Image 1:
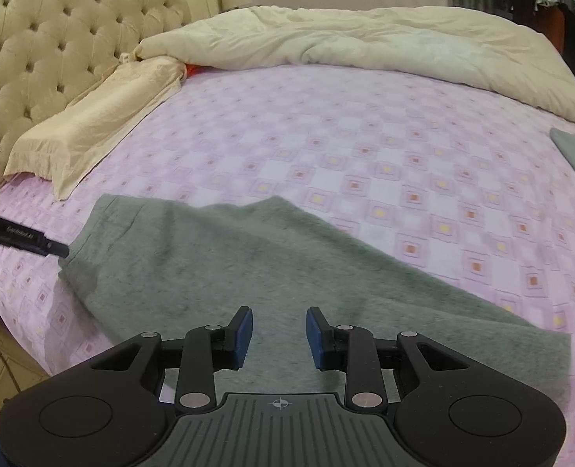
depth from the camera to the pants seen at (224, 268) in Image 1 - 29.7 cm.
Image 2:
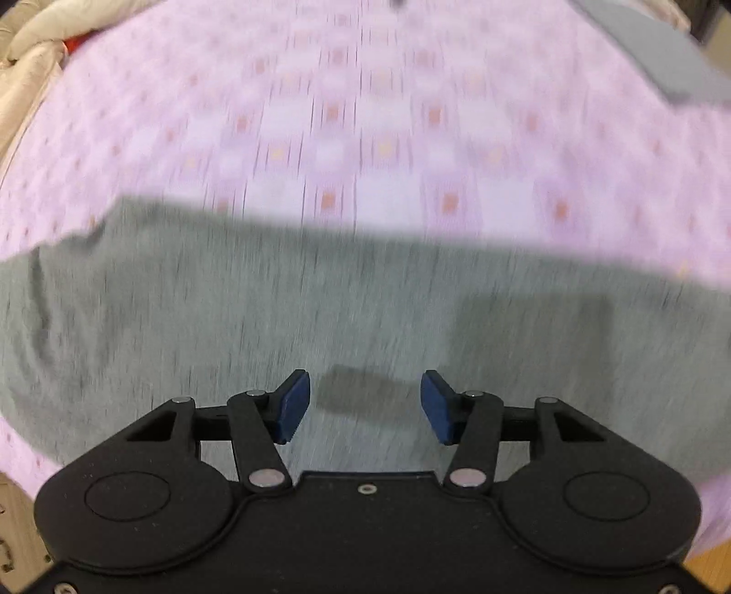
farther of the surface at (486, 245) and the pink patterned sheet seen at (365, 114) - The pink patterned sheet seen at (365, 114).
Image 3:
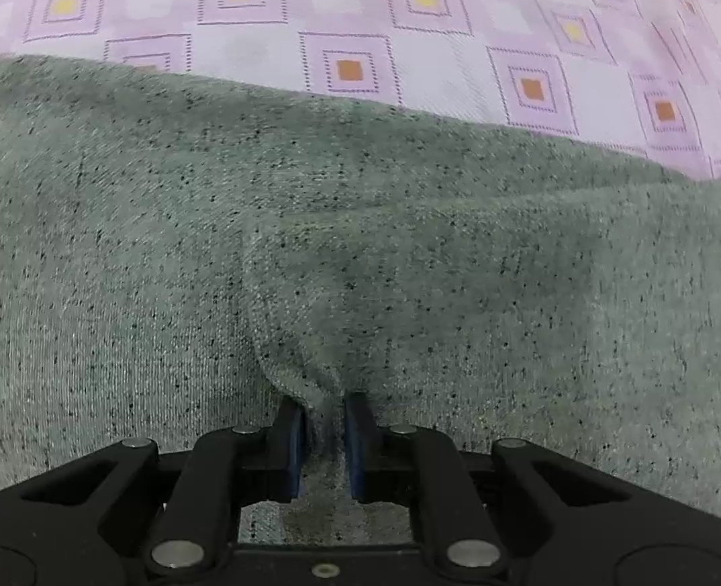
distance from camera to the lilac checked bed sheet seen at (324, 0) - 18.0 cm.
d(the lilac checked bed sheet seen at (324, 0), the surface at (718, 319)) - 20.5 cm.
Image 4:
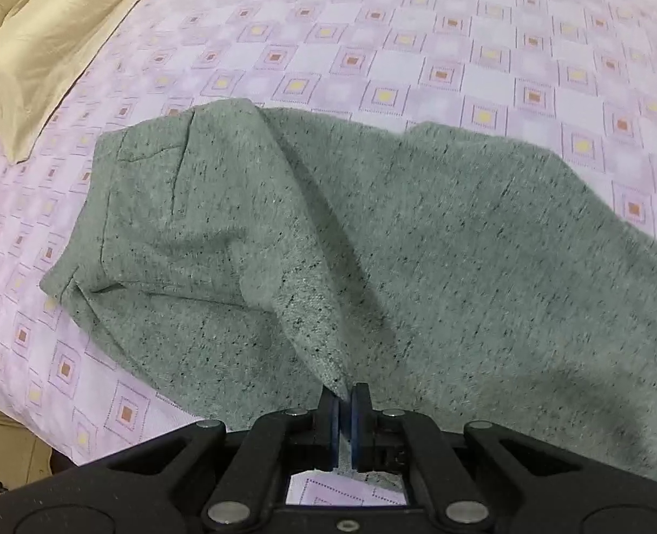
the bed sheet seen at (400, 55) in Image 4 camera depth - 32.2 cm.
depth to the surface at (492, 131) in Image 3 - 16.0 cm.
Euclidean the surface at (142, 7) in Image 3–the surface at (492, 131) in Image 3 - 14.7 cm.
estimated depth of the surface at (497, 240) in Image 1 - 27.7 cm.
